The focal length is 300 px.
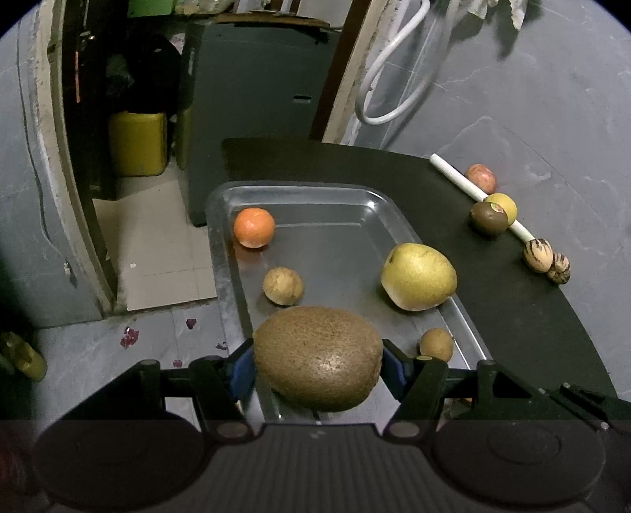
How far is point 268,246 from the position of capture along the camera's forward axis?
0.246 meters

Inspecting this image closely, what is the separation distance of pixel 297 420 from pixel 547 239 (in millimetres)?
500

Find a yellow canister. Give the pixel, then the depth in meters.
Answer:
(137, 142), 1.146 meters

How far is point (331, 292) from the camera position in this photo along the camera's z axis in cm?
23.3

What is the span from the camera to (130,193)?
1.228 metres

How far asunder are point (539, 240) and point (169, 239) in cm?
125.0

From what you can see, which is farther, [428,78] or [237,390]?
[428,78]

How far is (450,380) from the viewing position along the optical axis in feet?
0.317

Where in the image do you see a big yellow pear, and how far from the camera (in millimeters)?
(417, 276), 207 millimeters

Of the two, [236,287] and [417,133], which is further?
[417,133]

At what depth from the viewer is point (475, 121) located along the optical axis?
480 millimetres

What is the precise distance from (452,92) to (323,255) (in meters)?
0.543

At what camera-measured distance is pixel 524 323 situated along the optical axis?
28.5cm

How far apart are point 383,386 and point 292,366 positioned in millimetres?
98

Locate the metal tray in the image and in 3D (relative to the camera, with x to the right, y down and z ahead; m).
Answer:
(299, 189), at (-0.020, -0.086, 0.291)

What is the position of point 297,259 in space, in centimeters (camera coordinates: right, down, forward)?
(-1.8, -1.2, 24.6)

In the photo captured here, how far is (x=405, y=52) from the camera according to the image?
53.2 cm

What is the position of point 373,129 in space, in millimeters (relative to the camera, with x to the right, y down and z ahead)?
(146, -388, 709)

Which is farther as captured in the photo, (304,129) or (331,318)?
(304,129)

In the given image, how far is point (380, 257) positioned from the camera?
278mm

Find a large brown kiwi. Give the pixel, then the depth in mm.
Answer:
(317, 357), 122 mm
